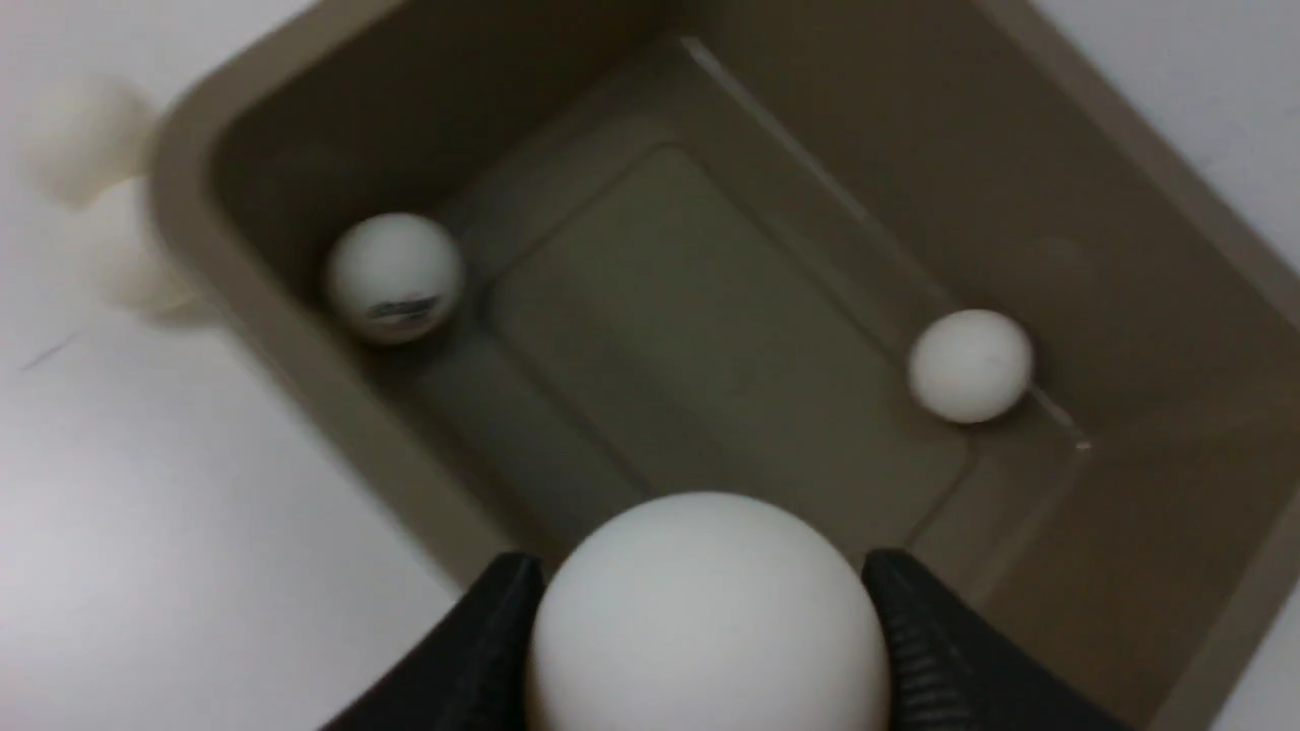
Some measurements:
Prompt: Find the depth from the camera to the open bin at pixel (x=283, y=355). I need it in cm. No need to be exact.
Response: Estimated at 21 centimeters.

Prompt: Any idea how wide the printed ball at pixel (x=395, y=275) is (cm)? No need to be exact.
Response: It's about 4 centimeters across.

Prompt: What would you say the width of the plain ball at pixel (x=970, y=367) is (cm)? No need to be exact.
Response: Looks like 4 centimeters.

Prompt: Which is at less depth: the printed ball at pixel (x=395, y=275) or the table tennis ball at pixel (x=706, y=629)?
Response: Pretty sure it's the table tennis ball.

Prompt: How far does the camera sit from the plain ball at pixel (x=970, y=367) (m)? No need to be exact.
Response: Maybe 0.31 meters.

